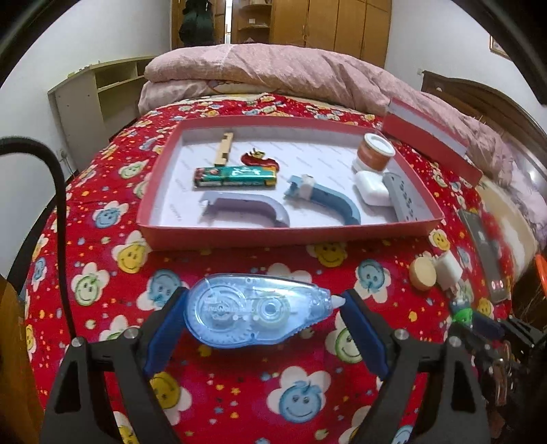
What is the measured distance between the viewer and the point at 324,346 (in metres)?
0.119

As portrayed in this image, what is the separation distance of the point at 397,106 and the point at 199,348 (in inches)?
26.00

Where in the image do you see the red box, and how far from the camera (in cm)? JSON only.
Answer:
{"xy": [274, 236], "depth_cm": 13.9}

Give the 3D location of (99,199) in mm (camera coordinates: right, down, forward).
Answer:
(-180, -37, 174)

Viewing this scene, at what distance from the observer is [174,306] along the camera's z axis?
9.1 centimetres

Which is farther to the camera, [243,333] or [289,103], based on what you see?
[289,103]

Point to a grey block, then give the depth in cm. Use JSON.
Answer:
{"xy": [405, 202], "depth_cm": 18.1}

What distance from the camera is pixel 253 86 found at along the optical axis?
57.7 cm

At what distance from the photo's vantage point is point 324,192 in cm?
17.7

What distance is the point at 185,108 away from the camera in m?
0.402

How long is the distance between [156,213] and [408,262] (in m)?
0.229

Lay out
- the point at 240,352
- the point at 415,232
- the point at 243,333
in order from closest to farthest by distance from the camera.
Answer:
the point at 243,333
the point at 240,352
the point at 415,232

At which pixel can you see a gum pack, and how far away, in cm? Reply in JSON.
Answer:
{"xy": [235, 176], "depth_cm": 18.8}

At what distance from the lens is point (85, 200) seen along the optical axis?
0.563ft

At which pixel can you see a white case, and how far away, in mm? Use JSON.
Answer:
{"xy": [371, 187], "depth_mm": 184}

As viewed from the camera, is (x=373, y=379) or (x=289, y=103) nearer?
(x=373, y=379)

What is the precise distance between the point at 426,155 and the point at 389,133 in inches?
3.87

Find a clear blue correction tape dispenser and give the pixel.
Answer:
(255,310)

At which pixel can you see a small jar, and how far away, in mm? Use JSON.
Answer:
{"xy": [374, 152], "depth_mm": 191}

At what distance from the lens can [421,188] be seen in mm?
190

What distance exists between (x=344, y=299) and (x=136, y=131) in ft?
1.410

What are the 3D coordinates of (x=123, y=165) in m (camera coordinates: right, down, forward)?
(-0.181, -0.087, 0.214)

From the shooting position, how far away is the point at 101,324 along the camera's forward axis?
10.9 centimetres
